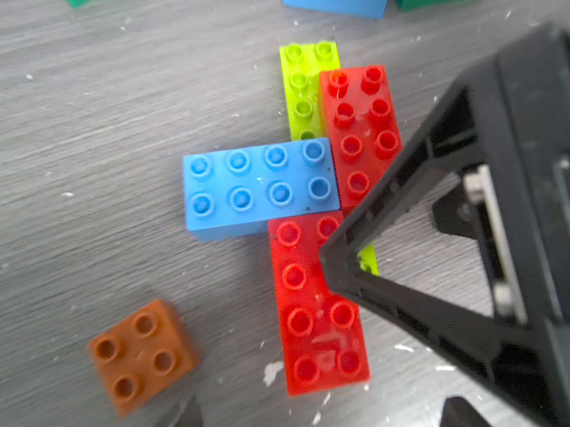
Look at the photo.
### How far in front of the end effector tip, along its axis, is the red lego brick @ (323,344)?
3.7 centimeters

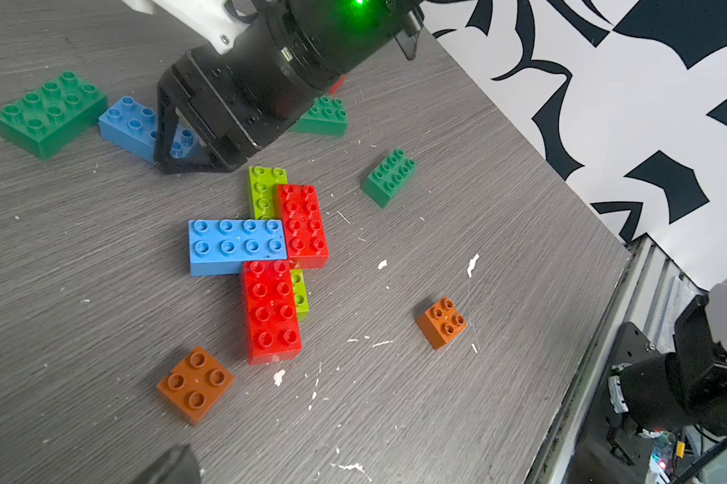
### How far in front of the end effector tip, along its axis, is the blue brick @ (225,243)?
17.9 centimeters

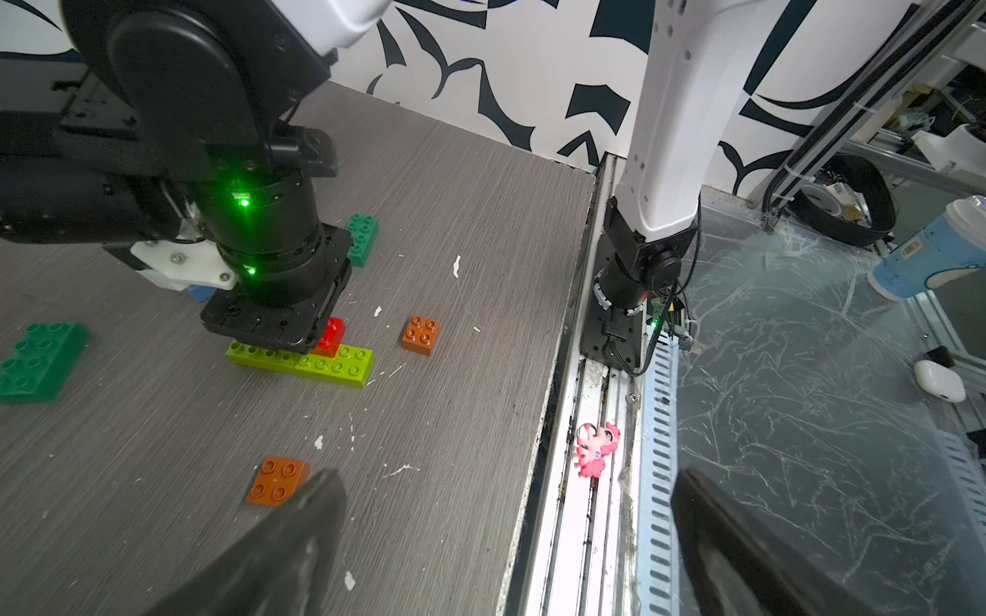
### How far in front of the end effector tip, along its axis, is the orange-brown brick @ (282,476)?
12.5 centimeters

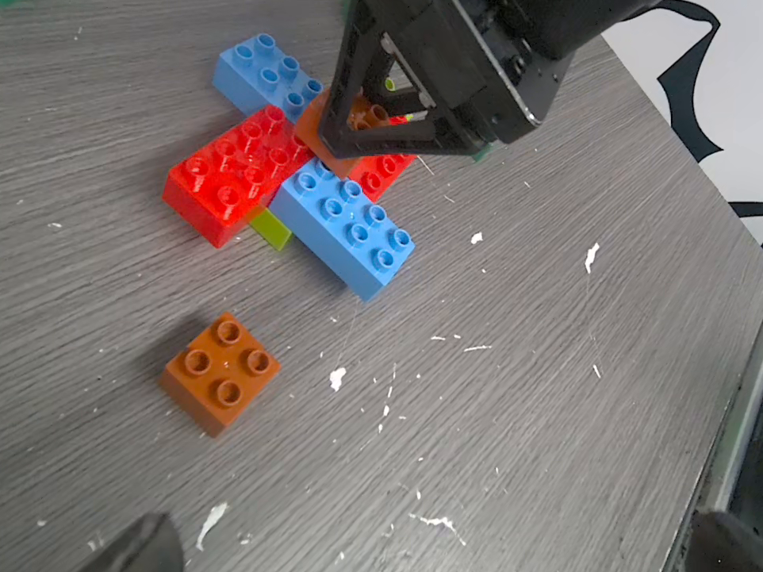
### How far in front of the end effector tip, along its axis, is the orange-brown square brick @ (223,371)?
10.0 centimeters

